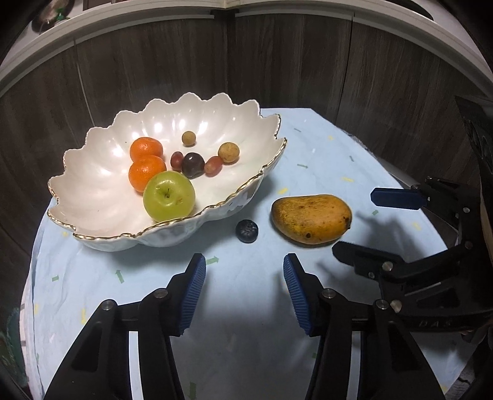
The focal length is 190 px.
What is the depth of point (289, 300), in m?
0.133
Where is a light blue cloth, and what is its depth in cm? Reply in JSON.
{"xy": [245, 346], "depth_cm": 10.9}
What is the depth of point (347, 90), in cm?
32.0
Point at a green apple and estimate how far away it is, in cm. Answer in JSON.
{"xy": [170, 192], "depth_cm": 14.7}
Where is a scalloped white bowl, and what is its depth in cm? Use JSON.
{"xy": [98, 206], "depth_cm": 17.5}
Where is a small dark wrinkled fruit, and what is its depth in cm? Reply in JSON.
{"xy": [247, 230], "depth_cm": 16.7}
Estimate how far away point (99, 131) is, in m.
0.211
